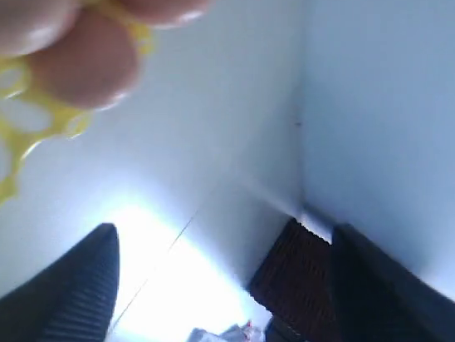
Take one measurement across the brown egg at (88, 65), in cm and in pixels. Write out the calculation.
Physical size ≈ 4.1 cm
Endpoints: (53, 95), (127, 32)
Apparent size = √((127 - 53)² + (95 - 32)²) = 97 px
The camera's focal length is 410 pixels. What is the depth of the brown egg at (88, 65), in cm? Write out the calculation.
Depth = focal length × physical size / apparent size = 410 × 4.1 / 97 = 17.3 cm
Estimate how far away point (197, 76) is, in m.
0.354
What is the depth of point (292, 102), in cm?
58.8
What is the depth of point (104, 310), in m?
0.090
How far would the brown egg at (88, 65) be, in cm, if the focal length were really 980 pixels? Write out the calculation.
Depth = focal length × physical size / apparent size = 980 × 4.1 / 97 = 41.4 cm
